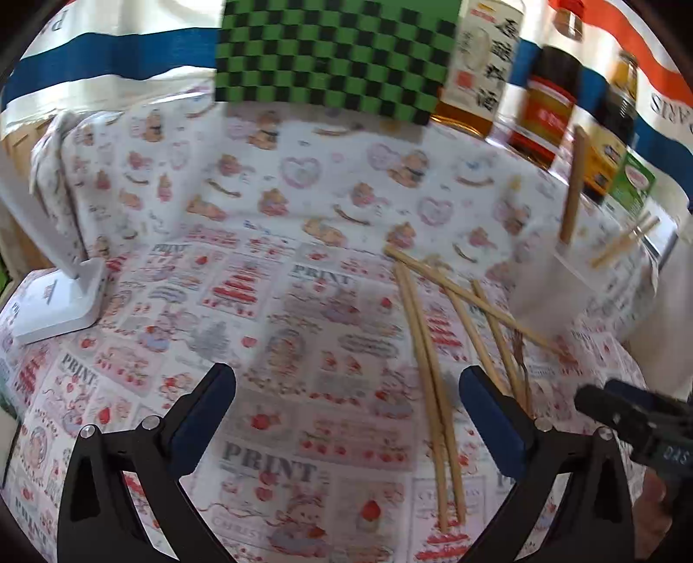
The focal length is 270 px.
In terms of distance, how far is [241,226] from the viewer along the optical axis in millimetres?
263

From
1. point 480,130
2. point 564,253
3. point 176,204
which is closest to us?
point 564,253

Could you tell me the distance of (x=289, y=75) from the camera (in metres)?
0.143

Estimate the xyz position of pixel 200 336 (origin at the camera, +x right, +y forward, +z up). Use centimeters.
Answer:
(-10.4, 17.0, -3.4)

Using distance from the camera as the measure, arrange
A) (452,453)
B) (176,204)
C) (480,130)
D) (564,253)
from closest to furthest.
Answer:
1. (452,453)
2. (564,253)
3. (480,130)
4. (176,204)

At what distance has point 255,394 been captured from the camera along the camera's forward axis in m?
0.149

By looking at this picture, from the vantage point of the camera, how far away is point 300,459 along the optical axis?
0.125 meters

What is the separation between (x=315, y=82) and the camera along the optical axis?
0.147 metres

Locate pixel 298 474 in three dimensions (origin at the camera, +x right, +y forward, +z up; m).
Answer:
(-0.026, 0.119, -0.101)

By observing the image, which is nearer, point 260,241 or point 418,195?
point 418,195

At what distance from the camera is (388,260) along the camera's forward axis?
0.901 ft

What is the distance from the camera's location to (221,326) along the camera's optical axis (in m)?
0.180

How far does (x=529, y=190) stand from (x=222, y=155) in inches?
11.78

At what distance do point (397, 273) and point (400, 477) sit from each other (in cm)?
18.8

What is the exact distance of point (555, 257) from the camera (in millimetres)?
185

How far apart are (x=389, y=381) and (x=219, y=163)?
0.784ft

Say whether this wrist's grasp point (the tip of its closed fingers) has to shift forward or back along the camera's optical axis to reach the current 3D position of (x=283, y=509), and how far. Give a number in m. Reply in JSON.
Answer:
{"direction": "back", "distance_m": 0.029}

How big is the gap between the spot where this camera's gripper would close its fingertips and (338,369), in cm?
4.8

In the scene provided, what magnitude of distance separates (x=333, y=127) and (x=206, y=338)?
0.192 meters

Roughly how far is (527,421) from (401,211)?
0.709ft

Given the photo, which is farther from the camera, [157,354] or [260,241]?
[260,241]

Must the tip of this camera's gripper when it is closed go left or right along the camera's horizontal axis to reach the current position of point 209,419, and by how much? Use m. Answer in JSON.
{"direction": "left", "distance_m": 0.048}

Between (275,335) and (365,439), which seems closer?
(365,439)

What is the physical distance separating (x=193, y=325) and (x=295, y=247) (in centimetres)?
12.9

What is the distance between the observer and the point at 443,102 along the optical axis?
0.623ft

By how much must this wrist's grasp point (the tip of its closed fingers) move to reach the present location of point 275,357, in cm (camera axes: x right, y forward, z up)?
(-4.7, 4.1, -1.1)

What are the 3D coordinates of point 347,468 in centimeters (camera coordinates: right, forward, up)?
(0.1, 12.6, -10.1)
